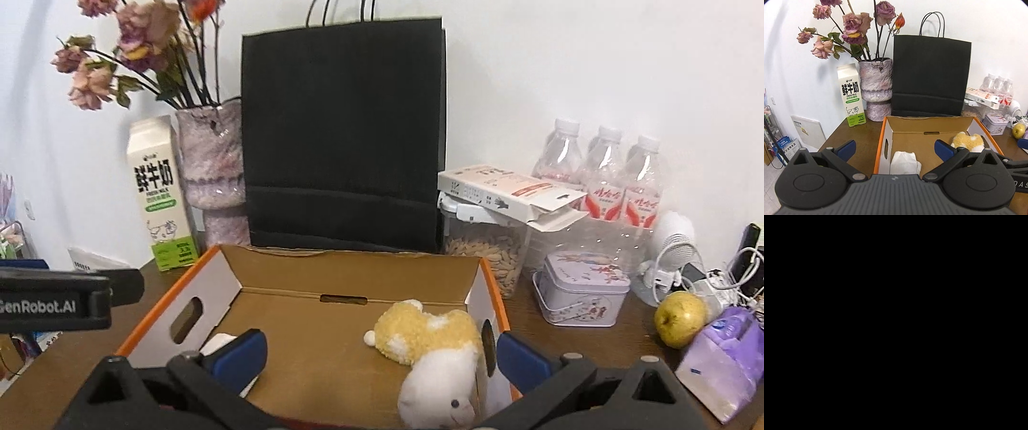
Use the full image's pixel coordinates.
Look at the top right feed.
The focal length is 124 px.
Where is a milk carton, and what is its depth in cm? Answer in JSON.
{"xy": [851, 96], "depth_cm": 41.3}
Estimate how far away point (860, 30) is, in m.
0.265
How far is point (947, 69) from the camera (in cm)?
34.7
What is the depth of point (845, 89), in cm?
39.4
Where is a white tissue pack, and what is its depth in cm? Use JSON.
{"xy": [904, 163], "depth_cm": 30.1}
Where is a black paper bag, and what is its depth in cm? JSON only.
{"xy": [930, 74], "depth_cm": 37.1}
